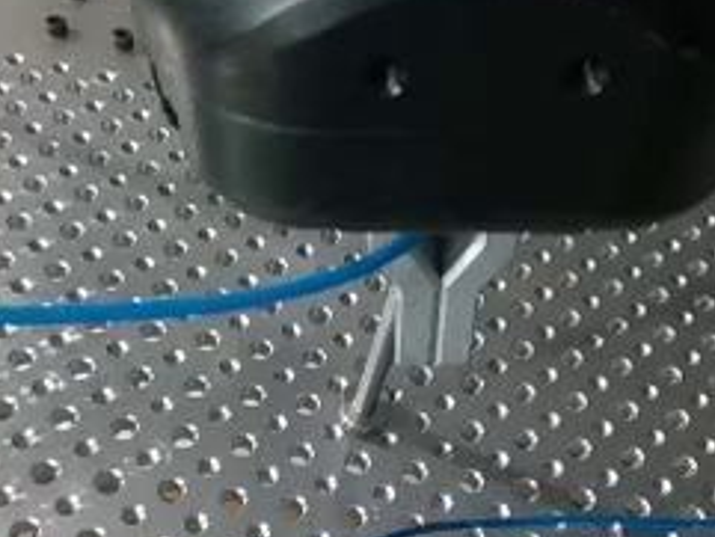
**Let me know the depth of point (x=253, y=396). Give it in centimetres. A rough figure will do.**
The camera is 32 cm from point (x=253, y=396).

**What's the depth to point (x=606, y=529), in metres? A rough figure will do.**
Close to 0.31 m.

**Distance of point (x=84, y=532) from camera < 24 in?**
Yes

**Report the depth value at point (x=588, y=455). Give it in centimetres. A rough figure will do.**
33 cm, roughly.

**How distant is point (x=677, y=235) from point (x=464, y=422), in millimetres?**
Best guess: 148 mm.

